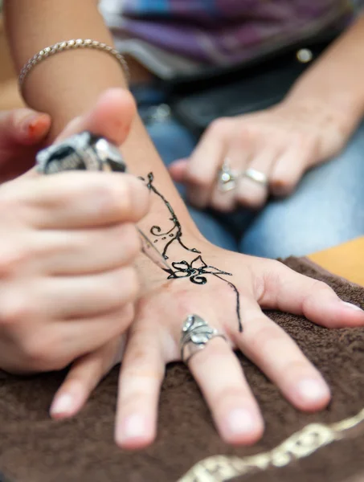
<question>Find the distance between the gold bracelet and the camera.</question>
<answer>~19.5 inches</answer>
